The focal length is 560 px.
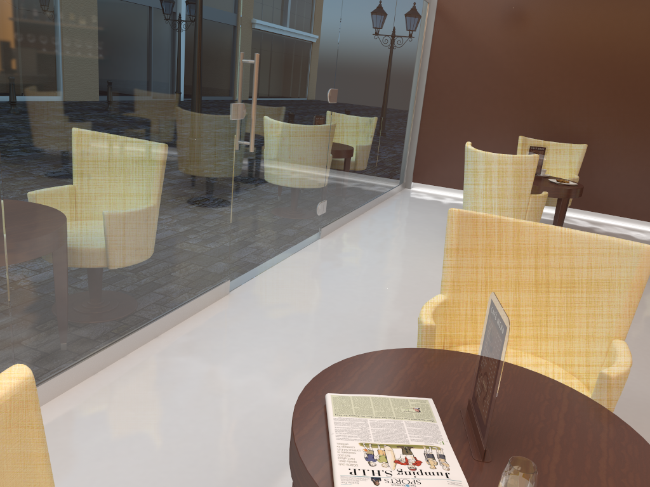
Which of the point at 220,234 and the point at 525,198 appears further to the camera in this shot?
the point at 525,198

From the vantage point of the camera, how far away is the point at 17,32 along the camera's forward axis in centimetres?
197

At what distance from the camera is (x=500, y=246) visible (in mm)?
2262

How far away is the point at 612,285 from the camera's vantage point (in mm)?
2030

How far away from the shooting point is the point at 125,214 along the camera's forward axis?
2.68 meters

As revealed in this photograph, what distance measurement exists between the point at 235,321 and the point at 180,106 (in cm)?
129

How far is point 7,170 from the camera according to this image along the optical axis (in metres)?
2.04

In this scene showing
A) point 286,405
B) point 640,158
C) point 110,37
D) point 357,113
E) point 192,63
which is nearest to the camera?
point 110,37

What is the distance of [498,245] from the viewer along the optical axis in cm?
226

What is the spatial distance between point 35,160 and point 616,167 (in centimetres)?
688

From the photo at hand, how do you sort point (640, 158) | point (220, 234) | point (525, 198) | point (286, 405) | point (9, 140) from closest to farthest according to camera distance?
point (9, 140)
point (286, 405)
point (220, 234)
point (525, 198)
point (640, 158)

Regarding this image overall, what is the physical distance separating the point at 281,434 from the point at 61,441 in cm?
87

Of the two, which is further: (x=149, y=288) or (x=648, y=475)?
(x=149, y=288)

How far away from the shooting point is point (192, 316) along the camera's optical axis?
11.1 feet

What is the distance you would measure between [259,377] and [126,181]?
3.75ft

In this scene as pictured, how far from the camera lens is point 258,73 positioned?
3463mm

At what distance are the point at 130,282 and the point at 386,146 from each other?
457 cm

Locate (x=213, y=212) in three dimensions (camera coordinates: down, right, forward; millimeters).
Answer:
(-191, -676, 3415)

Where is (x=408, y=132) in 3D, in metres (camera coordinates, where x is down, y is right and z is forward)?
(-1.53, 1.15, 7.75)

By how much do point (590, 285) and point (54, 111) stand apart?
2154mm

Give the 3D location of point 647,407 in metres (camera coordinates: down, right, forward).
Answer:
(0.84, 1.65, 2.88)

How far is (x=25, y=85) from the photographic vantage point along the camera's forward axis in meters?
2.04

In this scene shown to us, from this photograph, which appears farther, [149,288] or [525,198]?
[525,198]
